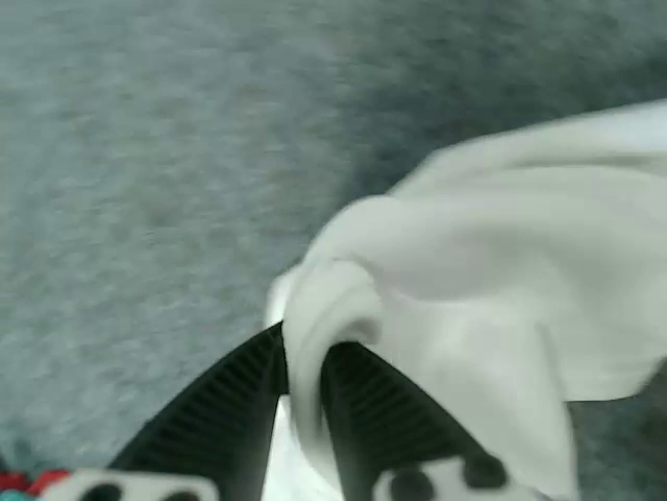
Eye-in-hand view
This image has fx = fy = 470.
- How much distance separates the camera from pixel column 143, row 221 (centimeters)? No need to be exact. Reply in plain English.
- The depth is 25 cm.
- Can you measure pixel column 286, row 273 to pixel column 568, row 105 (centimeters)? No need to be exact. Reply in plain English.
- About 15 cm, straight-line.
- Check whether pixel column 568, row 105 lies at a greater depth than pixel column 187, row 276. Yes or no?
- no
